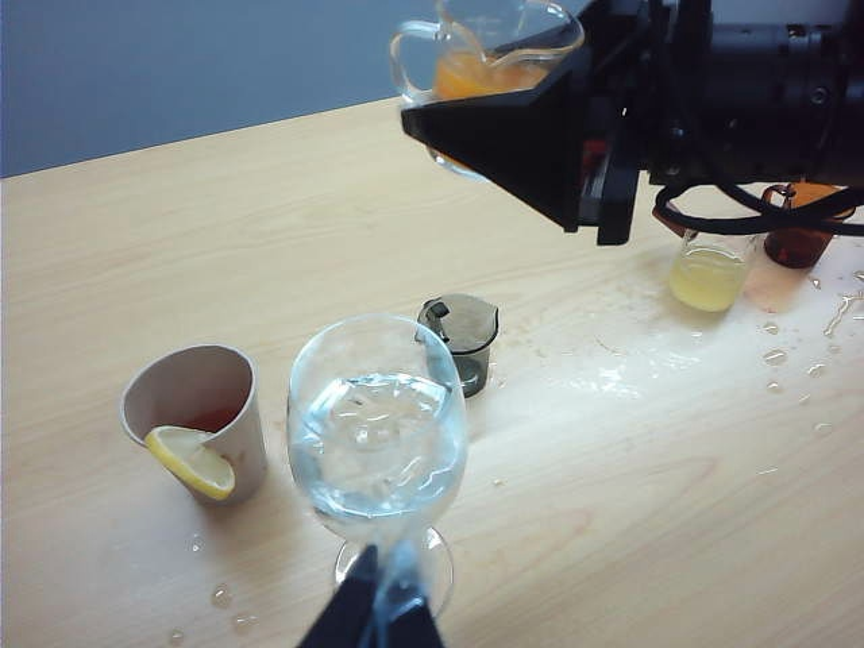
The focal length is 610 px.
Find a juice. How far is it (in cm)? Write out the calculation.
Location: (706, 277)
Endpoints: (693, 307), (719, 248)
Size in the image = sqrt((719 - 693)^2 + (307 - 248)^2) = 64 px
Physical size: about 5.4 cm
Depth = focal length * physical size / size in the image = 610 * 5.4 / 64 = 51.5 cm
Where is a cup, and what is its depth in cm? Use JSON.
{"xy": [199, 388], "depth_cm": 40.1}
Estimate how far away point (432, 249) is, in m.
0.585
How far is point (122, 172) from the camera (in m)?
0.661
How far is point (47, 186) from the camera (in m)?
0.643
